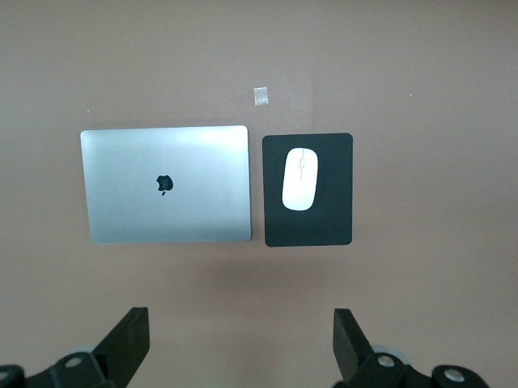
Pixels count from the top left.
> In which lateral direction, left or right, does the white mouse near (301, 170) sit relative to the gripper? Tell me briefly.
Right!
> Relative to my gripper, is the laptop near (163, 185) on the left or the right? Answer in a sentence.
Pretty sure it's left.
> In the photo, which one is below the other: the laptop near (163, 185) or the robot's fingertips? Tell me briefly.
The robot's fingertips appear below the laptop near (163, 185) in the photo.
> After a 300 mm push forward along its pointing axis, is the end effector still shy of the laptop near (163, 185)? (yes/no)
Yes
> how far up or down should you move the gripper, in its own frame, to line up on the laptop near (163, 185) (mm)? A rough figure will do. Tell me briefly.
48 mm up in the tool frame.
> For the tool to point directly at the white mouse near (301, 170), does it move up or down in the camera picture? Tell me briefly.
Looks like up.
